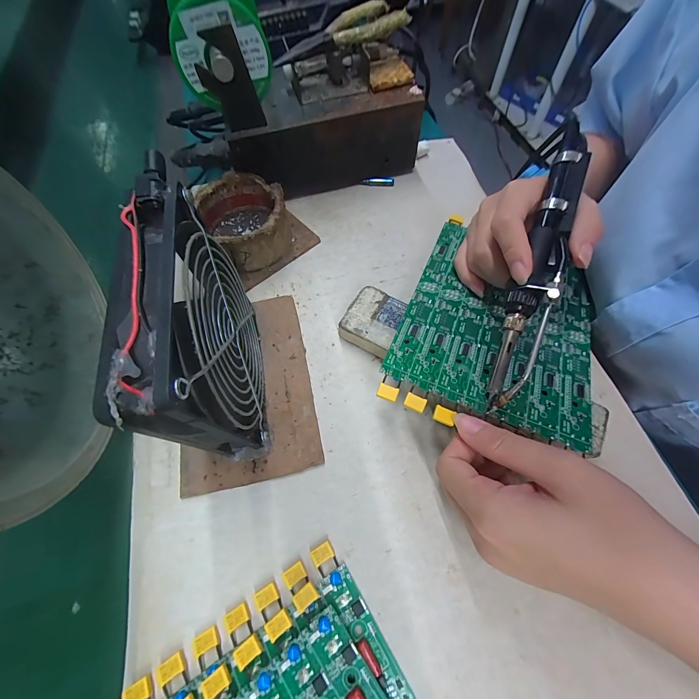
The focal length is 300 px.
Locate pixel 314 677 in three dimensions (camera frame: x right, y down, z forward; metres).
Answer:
(-0.018, 0.168, 0.153)

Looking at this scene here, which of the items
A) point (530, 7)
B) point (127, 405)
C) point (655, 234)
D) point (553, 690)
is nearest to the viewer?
point (127, 405)

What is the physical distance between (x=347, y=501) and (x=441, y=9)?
2712 millimetres

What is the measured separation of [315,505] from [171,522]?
0.308ft

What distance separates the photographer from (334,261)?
28.1 centimetres

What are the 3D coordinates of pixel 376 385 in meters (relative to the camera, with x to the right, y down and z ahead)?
(0.021, 0.028, 0.231)

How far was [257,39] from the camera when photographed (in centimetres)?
21.8

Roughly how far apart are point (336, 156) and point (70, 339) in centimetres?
26.8

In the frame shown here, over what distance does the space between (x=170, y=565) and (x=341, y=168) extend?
1.157 ft

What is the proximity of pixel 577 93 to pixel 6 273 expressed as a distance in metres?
1.94

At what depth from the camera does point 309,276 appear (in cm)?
27.4

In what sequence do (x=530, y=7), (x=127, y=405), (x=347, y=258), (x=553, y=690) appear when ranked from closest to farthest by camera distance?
(x=127, y=405)
(x=553, y=690)
(x=347, y=258)
(x=530, y=7)

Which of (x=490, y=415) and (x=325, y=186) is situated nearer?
(x=490, y=415)

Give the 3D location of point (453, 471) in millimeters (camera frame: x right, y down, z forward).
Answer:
(56, 67, 163)

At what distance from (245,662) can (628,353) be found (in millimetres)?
300

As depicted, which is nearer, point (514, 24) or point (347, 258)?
point (347, 258)

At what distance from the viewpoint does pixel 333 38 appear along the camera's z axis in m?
0.25

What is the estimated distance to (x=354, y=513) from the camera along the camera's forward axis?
193mm

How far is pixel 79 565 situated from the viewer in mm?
192

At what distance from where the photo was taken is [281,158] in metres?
0.28

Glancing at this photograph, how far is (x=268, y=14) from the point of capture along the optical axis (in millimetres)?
306

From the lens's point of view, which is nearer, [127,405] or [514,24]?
[127,405]

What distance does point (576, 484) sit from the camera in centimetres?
13.0
